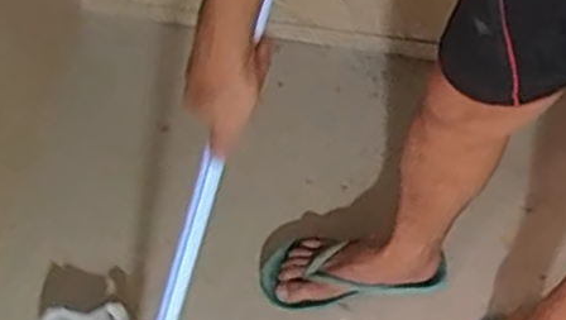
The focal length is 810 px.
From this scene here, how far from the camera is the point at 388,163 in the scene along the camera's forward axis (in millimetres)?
1220

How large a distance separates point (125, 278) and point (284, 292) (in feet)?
0.751

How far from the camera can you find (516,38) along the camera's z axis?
62.7cm

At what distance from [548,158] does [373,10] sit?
372mm

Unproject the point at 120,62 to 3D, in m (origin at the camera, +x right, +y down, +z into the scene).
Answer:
(-0.259, -0.155, 1.305)

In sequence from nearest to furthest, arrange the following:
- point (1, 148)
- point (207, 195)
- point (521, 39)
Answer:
point (521, 39)
point (207, 195)
point (1, 148)

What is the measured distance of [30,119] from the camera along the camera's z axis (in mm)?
1117

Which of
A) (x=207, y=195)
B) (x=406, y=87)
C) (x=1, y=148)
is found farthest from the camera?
(x=406, y=87)

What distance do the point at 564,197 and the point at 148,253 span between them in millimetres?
624

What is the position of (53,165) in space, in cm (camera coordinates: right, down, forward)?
(-32.1, 0.7, 114.8)

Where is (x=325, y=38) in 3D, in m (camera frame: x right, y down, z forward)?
(0.069, -0.198, 1.324)

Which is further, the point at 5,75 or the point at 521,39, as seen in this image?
the point at 5,75

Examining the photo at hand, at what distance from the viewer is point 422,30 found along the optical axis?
4.110 feet

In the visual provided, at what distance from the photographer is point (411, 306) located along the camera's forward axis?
3.634 ft

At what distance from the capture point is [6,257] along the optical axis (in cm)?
108.1

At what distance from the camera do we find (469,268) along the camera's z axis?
113.5 centimetres

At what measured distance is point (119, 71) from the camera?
4.286 ft

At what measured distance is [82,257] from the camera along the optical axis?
1181 mm

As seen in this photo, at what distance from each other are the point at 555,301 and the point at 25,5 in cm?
78.1

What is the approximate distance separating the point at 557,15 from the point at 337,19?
2.448 feet

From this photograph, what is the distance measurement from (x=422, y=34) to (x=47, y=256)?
647 millimetres

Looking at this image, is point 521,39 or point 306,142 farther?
point 306,142

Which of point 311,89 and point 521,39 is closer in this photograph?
point 521,39
